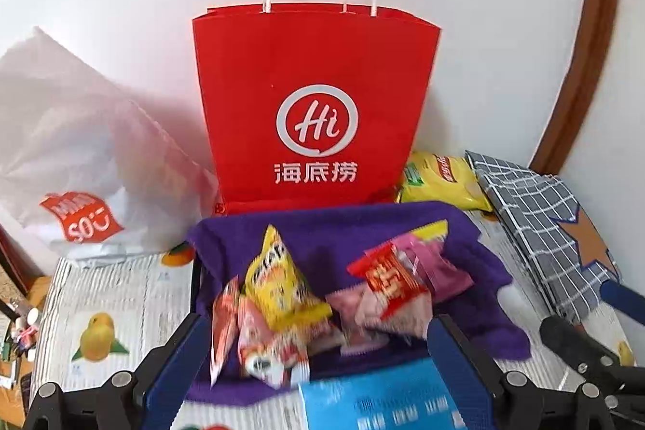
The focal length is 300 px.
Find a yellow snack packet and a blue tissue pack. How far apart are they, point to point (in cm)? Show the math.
Yellow snack packet: pixel (276, 285), depth ≈ 22.8 cm
Blue tissue pack: pixel (394, 416), depth ≈ 19.4 cm
Gap across the image ≈ 13.7 cm
Depth gap = 22.8 - 19.4 = 3.4 cm
Straight-line distance = sqrt(gap across the image^2 + depth gap^2) = sqrt(13.7^2 + 3.4^2) = 14.1 cm
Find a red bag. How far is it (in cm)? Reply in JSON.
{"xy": [314, 93], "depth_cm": 26.2}
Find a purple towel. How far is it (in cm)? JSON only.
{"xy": [324, 239], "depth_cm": 37.7}
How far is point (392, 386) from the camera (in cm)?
21.1
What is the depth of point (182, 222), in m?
0.335
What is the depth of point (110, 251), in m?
0.307
